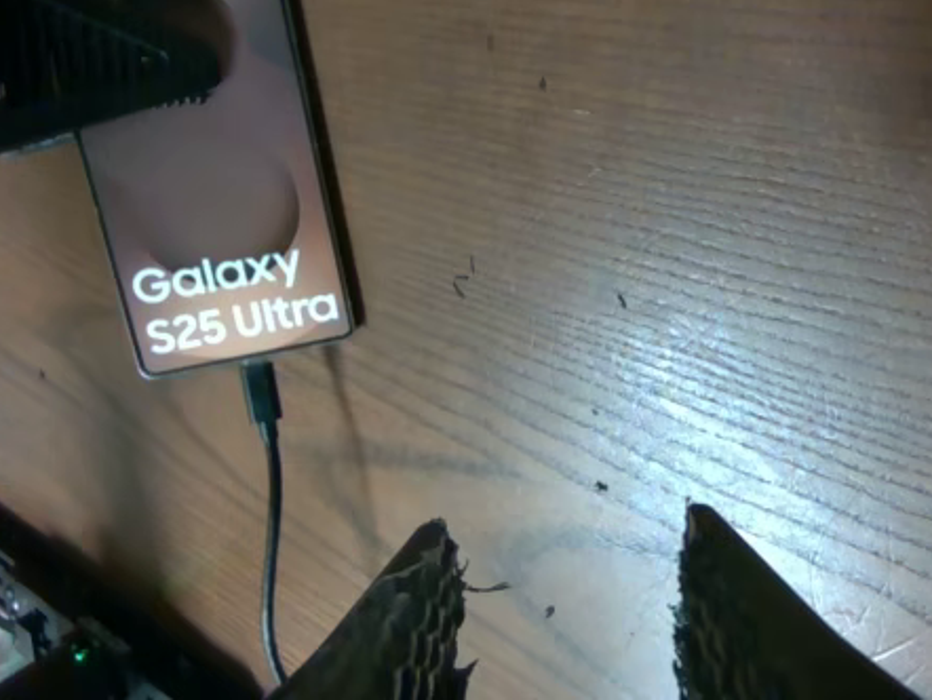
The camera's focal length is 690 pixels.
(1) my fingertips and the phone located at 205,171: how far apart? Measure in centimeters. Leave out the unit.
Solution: 22.1
